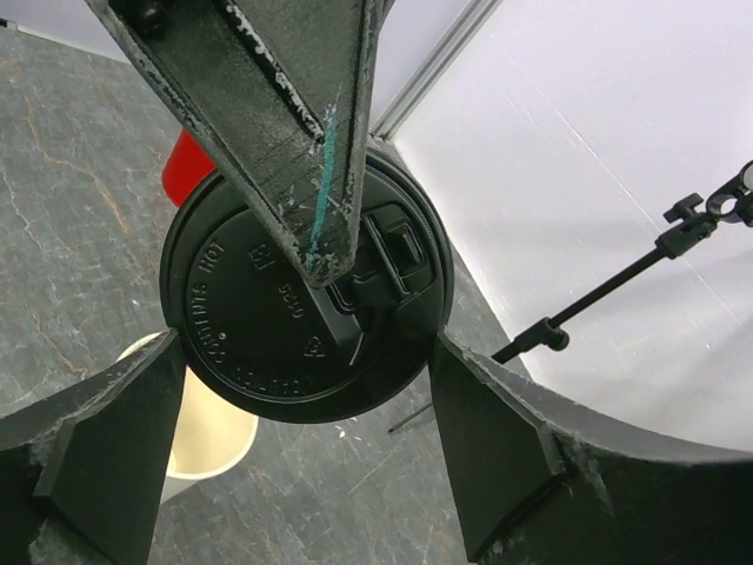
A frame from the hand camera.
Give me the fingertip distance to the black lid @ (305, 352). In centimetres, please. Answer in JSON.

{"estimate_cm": 0.8}

